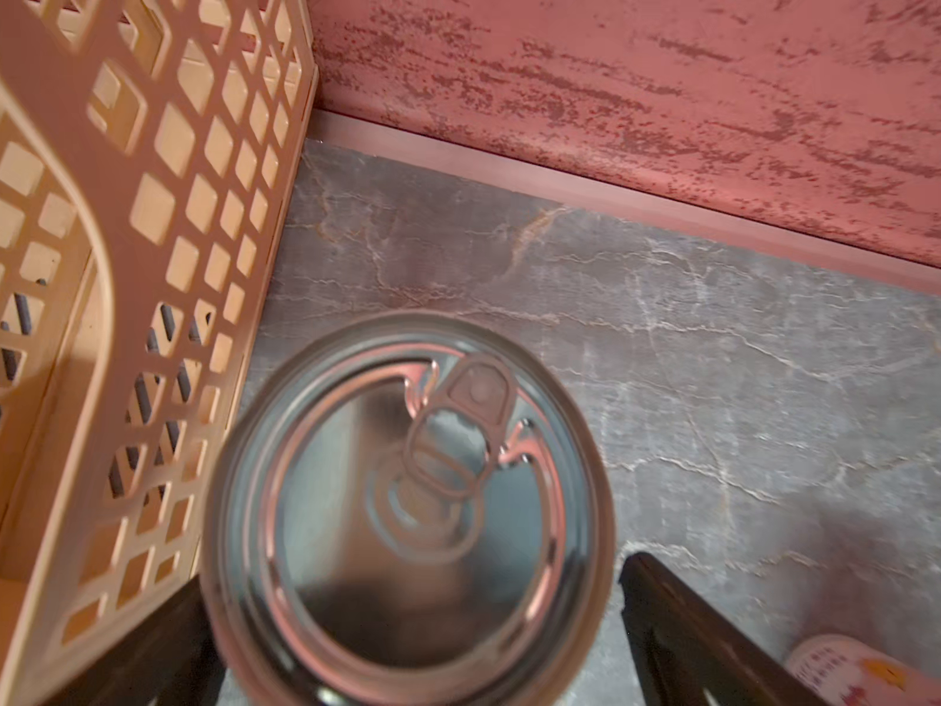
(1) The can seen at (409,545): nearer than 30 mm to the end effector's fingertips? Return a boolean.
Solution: True
